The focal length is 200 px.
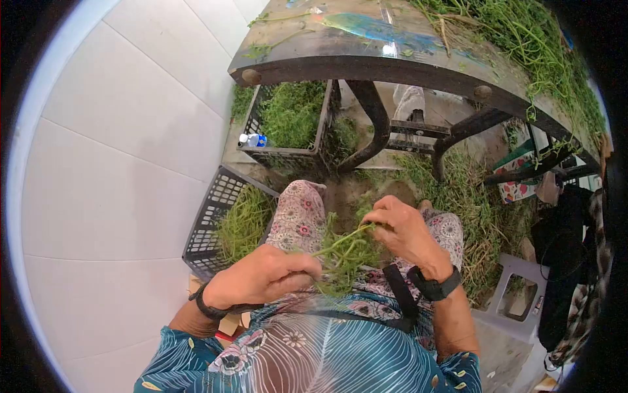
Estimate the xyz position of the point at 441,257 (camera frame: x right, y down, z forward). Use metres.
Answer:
(0.177, 0.075, 0.230)

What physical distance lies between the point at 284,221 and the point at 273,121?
1.810 ft

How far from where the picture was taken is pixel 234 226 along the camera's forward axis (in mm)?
799

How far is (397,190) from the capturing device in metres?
0.887

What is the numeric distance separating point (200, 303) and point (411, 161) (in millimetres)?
970

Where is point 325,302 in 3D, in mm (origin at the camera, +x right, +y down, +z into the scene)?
(20, 159, 292)

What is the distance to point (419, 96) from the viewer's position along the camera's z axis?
46.0cm

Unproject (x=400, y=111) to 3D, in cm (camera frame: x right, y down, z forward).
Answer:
(26.9, -28.2, 53.5)

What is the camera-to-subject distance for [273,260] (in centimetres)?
19.6

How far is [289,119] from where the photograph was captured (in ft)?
2.509

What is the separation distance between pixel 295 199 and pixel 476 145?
1.055 m

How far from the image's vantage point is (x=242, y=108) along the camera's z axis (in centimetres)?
109.9

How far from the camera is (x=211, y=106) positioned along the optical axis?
963mm

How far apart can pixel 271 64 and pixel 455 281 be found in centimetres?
40.0

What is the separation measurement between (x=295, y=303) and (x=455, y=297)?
265 mm

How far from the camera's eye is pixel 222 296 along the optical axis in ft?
0.652

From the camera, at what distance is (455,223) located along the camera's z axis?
0.383 metres

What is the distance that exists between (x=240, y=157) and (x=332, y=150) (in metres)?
0.524
